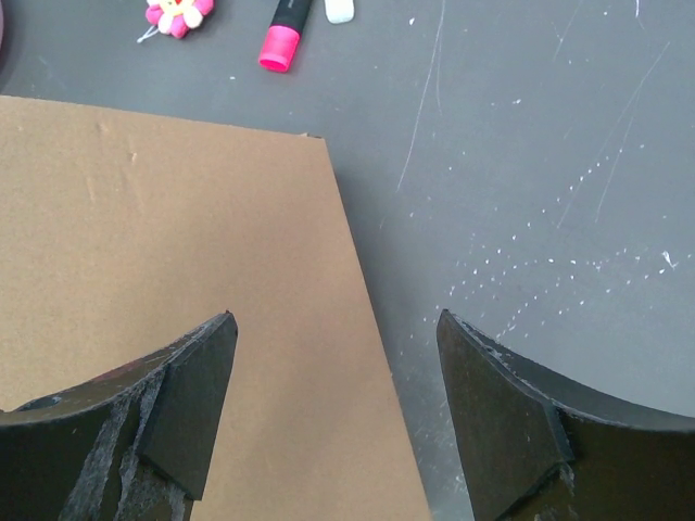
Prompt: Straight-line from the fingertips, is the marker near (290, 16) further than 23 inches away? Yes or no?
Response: no

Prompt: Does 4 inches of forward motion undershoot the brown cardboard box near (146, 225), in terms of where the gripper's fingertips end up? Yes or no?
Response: no

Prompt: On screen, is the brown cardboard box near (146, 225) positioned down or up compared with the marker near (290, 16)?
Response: down

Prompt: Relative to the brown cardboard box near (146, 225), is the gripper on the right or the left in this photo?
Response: right

